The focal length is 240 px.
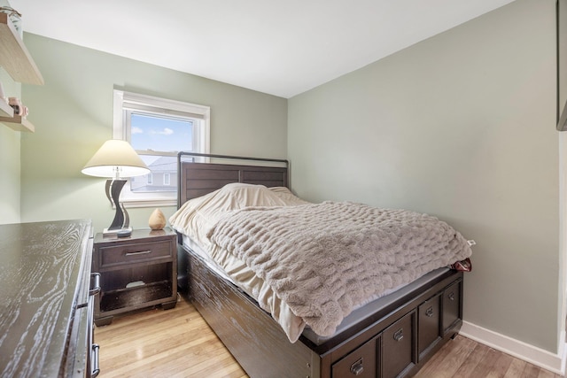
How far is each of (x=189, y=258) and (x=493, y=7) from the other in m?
3.00

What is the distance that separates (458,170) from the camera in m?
1.86

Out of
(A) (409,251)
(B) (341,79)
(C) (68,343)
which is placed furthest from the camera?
(B) (341,79)

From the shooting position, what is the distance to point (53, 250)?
2.70 ft

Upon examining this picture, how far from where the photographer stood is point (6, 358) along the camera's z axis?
0.32 metres

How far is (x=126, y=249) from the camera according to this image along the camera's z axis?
6.36 feet

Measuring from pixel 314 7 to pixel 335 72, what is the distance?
1.03m

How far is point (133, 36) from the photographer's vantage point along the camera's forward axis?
203cm

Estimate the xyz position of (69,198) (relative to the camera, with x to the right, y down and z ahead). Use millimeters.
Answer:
(-1864, 85, 2133)

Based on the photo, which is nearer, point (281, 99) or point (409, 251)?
point (409, 251)

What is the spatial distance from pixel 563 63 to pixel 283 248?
6.26 feet

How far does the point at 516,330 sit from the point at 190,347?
2.18 meters

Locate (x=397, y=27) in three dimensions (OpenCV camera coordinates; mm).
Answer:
(888, -1258, 1910)

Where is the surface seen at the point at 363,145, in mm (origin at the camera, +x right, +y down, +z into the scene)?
(826, -447, 2521)

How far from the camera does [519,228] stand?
1605 mm

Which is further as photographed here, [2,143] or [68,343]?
[2,143]

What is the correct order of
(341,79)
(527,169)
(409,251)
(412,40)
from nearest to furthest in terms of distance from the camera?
(409,251) → (527,169) → (412,40) → (341,79)

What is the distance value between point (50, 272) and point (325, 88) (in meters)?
2.94

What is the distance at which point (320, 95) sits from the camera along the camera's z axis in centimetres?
302

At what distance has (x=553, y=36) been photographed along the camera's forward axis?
4.87 feet

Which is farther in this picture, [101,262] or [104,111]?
[104,111]

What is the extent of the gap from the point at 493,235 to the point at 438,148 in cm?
74

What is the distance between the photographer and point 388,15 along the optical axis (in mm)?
1771
